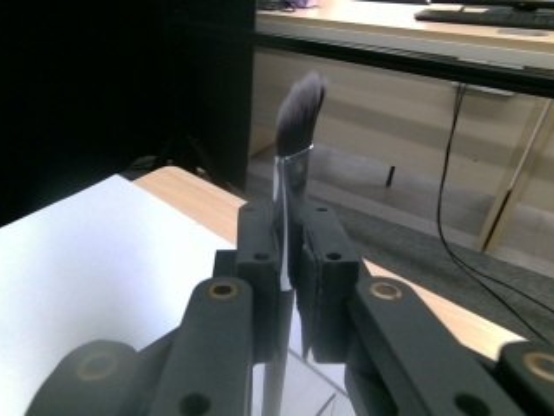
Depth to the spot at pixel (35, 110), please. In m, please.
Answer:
roughly 0.90 meters
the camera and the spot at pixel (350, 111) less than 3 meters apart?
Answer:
yes
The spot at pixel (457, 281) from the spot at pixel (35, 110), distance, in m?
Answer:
roughly 1.42 meters
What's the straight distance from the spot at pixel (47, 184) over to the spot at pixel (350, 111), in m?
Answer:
roughly 1.08 meters
